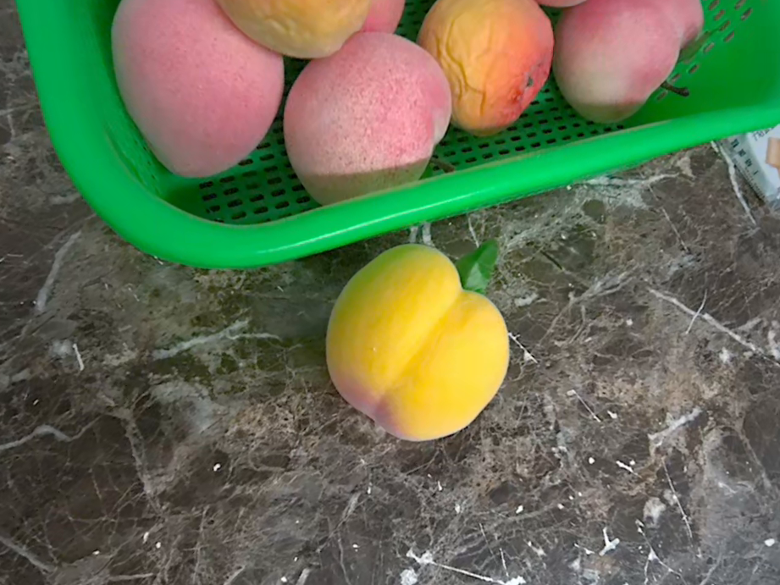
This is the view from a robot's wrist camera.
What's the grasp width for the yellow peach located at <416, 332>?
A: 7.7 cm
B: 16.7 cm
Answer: A
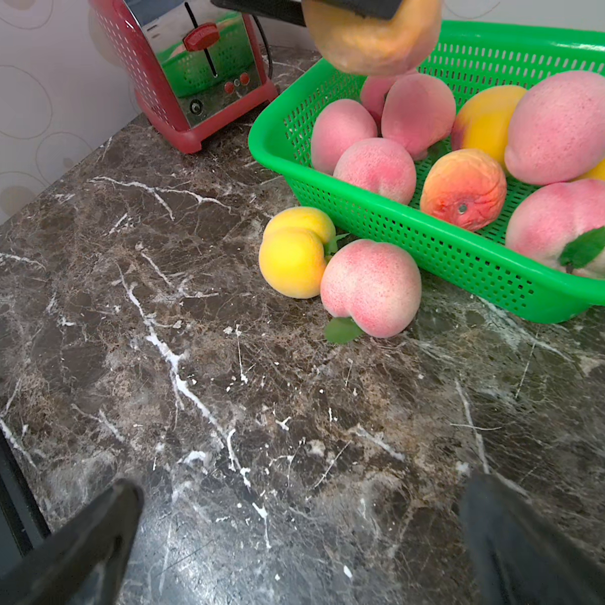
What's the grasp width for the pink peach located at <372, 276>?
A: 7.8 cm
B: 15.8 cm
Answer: A
